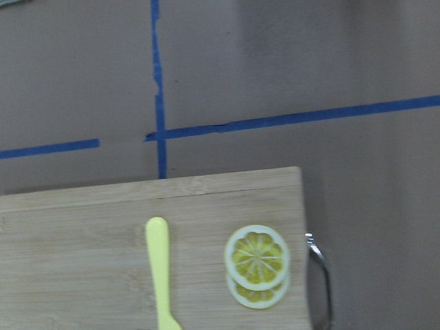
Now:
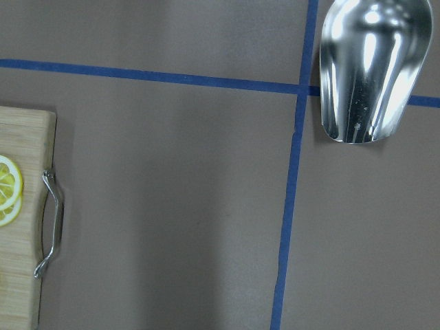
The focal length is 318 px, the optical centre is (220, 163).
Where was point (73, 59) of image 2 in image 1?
[306, 106]
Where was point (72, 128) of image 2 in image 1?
[320, 180]
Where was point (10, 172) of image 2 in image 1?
[275, 241]
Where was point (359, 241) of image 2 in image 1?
out of view
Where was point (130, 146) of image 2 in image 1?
[395, 187]
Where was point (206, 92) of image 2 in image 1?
out of view
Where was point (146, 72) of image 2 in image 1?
[394, 103]
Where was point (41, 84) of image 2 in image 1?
[274, 139]
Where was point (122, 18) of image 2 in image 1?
[352, 52]
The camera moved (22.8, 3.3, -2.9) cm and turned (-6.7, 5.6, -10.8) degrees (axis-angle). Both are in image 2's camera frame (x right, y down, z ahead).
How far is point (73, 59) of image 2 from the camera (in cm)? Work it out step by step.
Same point in image 1: (306, 106)
Lens distortion: small
Corrected for the turn = (306, 106) rotated by (6.7, -5.6, 10.8) degrees = (288, 83)
Disparity in x = 288 - 73 = 215 px
Pixels from centre = 288 - 220 = 68 px
Depth = (focal length × move right - pixels from centre × move ahead) / disparity = (318 × 22.8 - 68 × (-2.9)) / 215 = (7250.4 - (-197.2)) / 215 = 7447.6 / 215 = 34.6 cm
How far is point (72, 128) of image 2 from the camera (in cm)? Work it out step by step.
Same point in image 1: (320, 180)
Lens distortion: small
Corrected for the turn = (320, 180) rotated by (6.7, -5.6, 10.8) degrees = (285, 158)
Disparity in x = 285 - 72 = 213 px
Pixels from centre = 285 - 220 = 65 px
Depth = (focal length × move right - pixels from centre × move ahead) / disparity = (318 × 22.8 - 65 × (-2.9)) / 213 = (7250.4 - (-188.5)) / 213 = 7438.9 / 213 = 34.9 cm
